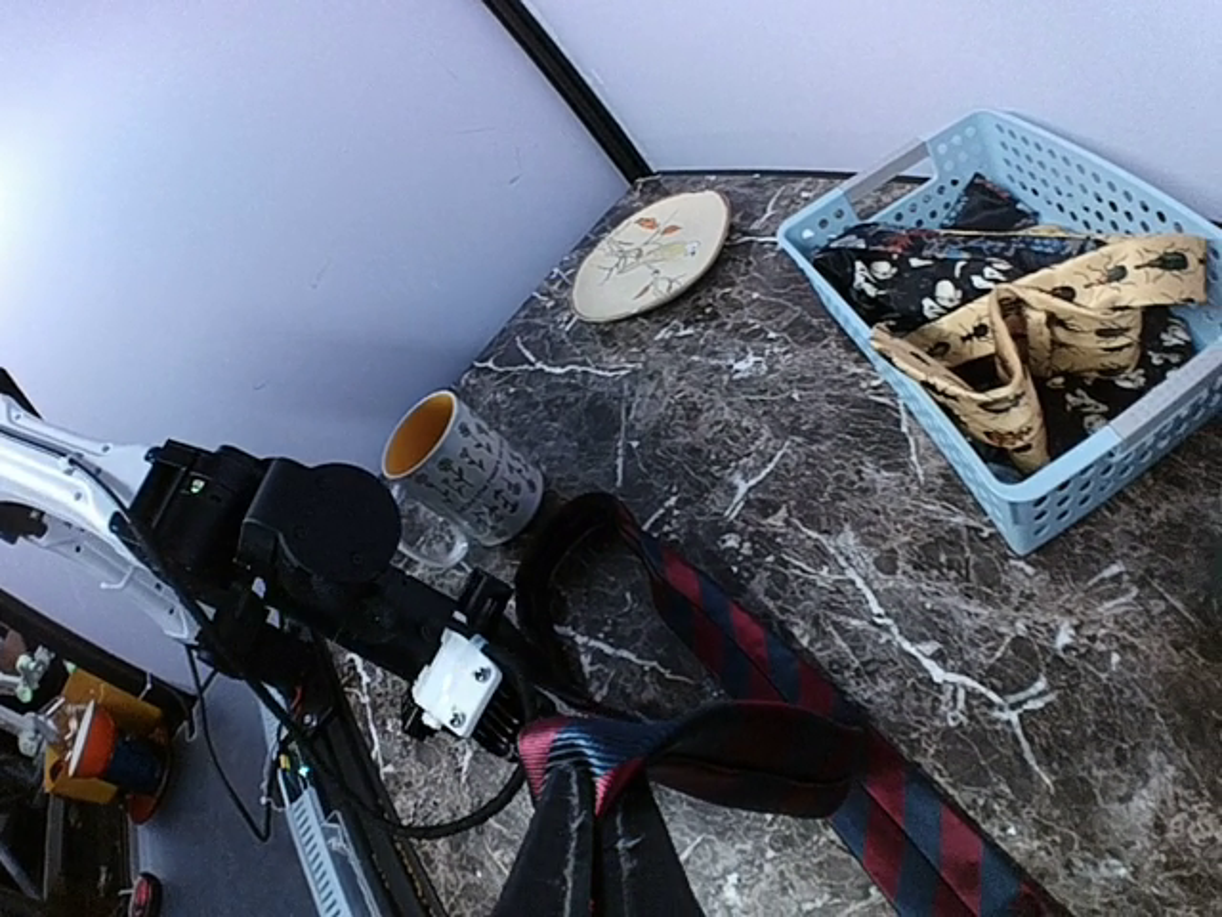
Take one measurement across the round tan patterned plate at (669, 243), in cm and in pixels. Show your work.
Real span: about 19.3 cm
Edges: (575, 308), (728, 207)
Span in pixels = sqrt((728 - 575)^2 + (308 - 207)^2) = 183 px
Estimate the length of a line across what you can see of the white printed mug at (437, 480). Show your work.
Real span: about 13.5 cm
Edges: (390, 438), (506, 542)
Span in pixels = sqrt((506 - 390)^2 + (542 - 438)^2) = 156 px
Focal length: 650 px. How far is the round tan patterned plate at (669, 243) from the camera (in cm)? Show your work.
Distance = focal length * real span / span in pixels = 650 * 19.3 / 183 = 68.6 cm
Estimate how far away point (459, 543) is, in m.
0.558
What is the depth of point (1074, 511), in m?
0.275
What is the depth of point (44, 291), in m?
0.546
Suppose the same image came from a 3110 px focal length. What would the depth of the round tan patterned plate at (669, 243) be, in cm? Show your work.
Distance = focal length * real span / span in pixels = 3110 * 19.3 / 183 = 328.0 cm
